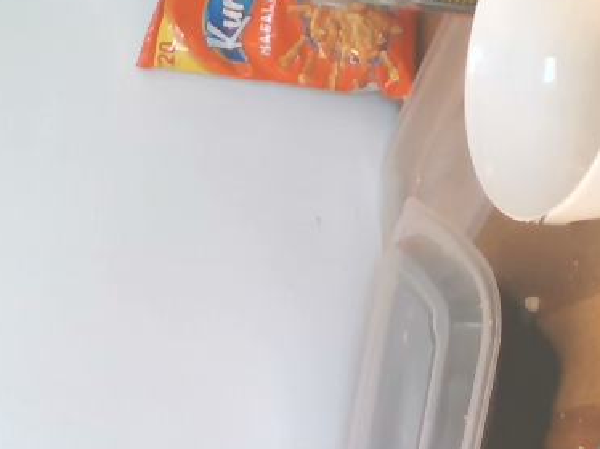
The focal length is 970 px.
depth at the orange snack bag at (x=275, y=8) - 71.2 centimeters
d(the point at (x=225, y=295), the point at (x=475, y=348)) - 25.9 centimeters
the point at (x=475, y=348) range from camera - 45.9 centimeters
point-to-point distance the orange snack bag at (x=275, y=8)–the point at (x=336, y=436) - 31.0 centimeters
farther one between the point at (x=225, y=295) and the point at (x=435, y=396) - the point at (x=225, y=295)
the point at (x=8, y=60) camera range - 69.2 centimeters
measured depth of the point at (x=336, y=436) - 67.3 centimeters
